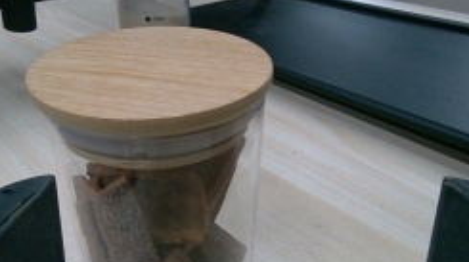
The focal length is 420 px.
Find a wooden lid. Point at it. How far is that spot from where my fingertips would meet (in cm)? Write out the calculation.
Where the fingertips would meet: pixel (239, 189), depth ≈ 11.2 cm
Wooden lid: pixel (142, 83), depth ≈ 10.7 cm
Ahead = object depth - fingertip depth = 10.7 - 11.2 = -0.5 cm
Right of the fingertips ≈ -2.5 cm
Down from the fingertips ≈ -2.8 cm
Straight-line distance = √(ahead² + right² + down²) = √((-0.5)² + (-2.5)² + (-2.8)²) = 3.8 cm
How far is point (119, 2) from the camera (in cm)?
30.0
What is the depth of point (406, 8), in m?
0.49
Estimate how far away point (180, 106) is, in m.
0.10
